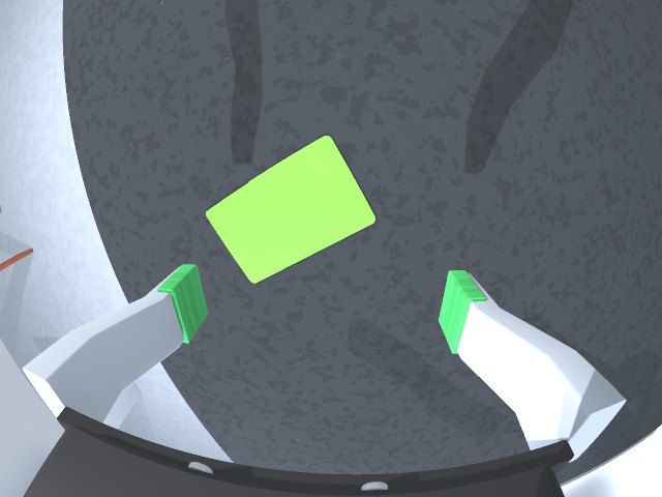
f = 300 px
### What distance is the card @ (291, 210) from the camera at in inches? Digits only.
6.4

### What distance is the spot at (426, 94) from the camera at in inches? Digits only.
5.3

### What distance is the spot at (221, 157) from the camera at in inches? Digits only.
6.1

